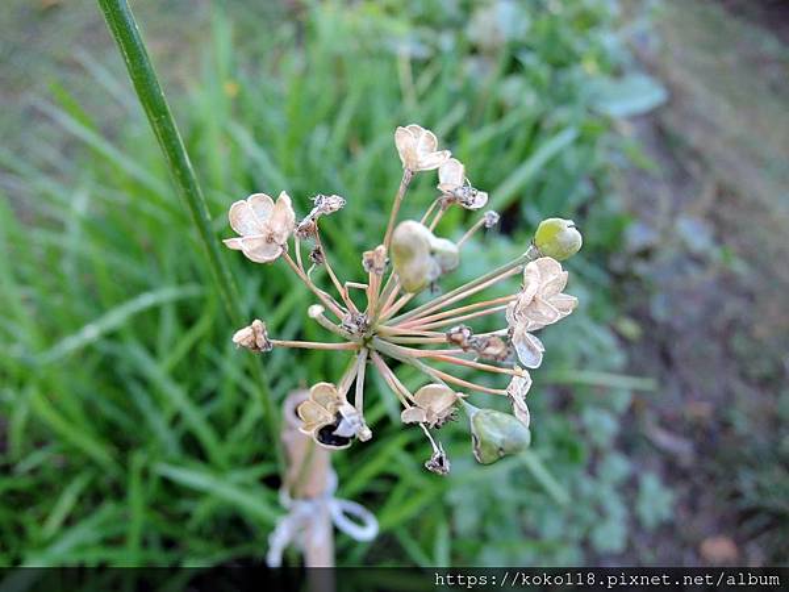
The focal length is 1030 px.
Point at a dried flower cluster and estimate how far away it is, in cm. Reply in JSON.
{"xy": [422, 322], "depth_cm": 13.7}
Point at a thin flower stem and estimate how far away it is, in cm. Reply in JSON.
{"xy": [470, 286], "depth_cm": 13.4}
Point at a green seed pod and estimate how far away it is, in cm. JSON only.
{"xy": [421, 255], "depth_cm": 11.8}
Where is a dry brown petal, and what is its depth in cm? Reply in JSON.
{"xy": [418, 149], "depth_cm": 13.7}
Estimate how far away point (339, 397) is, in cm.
12.7
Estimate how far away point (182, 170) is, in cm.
14.0
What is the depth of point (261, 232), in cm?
13.3
